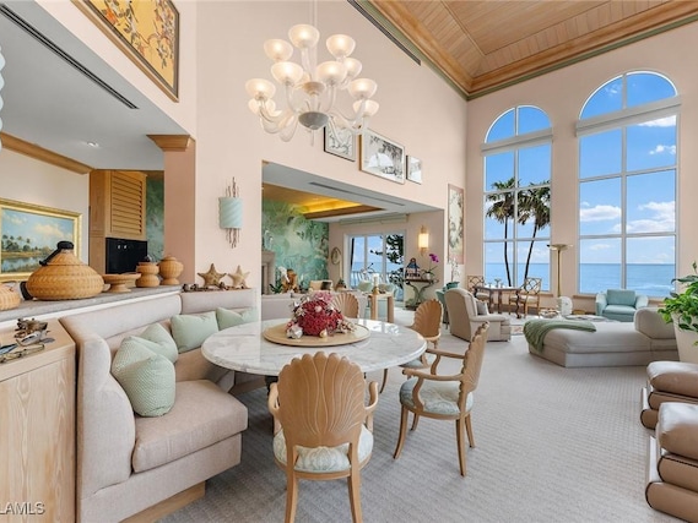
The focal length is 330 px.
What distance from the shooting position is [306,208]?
9.94 meters

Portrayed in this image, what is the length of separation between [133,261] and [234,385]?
3978mm

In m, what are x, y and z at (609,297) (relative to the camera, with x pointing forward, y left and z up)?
(6.62, -5.19, -0.71)

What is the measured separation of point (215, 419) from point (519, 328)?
238 inches

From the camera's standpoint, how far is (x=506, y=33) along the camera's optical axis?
744cm

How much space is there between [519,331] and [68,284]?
6.45 meters

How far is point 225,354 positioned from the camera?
1948mm

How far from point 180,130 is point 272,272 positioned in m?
5.53

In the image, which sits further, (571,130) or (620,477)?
(571,130)

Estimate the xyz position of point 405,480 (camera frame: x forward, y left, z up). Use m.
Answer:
(1.95, -0.33, -1.29)

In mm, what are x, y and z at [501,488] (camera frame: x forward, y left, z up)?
(1888, -865, -1288)

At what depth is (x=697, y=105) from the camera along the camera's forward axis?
6028 millimetres

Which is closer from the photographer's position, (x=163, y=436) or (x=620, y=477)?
(x=163, y=436)

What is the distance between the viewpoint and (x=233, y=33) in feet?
13.4

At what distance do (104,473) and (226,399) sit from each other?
0.64 meters

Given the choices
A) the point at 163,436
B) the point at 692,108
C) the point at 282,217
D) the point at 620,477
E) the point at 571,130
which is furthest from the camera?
the point at 282,217

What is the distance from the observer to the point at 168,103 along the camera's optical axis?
316cm

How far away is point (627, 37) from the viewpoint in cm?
677

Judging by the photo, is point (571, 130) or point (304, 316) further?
point (571, 130)

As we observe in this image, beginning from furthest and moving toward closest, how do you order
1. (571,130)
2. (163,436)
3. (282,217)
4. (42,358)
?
(282,217), (571,130), (163,436), (42,358)

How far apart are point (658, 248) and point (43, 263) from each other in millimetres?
9254

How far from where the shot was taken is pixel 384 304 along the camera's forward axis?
8546mm

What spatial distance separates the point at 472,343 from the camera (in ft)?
6.37
